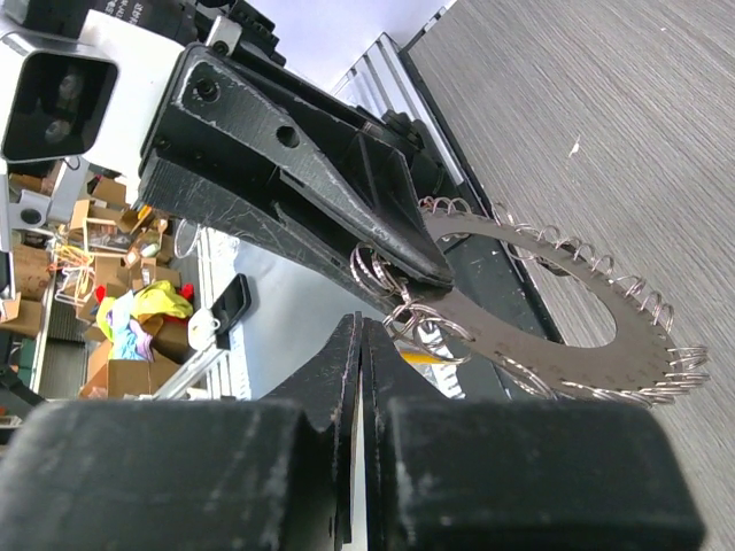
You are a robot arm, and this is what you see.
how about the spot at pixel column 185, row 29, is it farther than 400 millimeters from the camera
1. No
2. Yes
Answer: 1. No
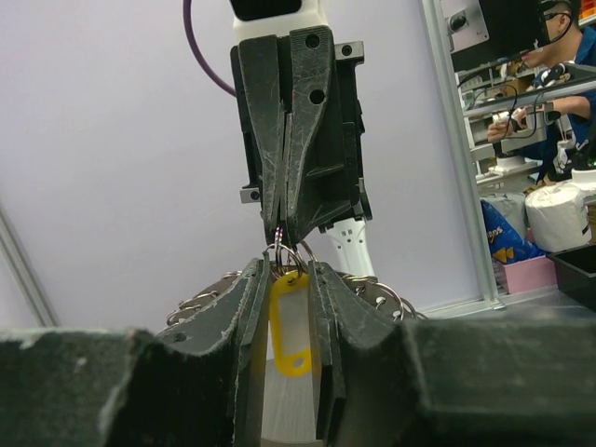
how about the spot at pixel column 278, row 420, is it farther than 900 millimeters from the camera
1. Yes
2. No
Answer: 2. No
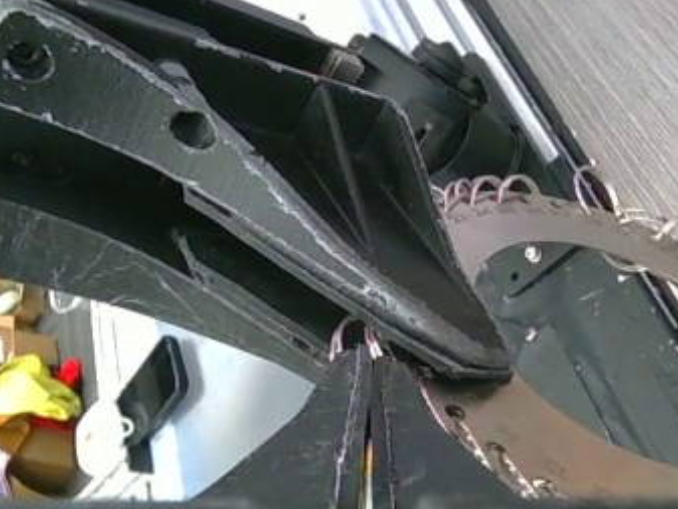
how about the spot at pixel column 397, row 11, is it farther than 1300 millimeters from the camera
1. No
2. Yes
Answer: 1. No
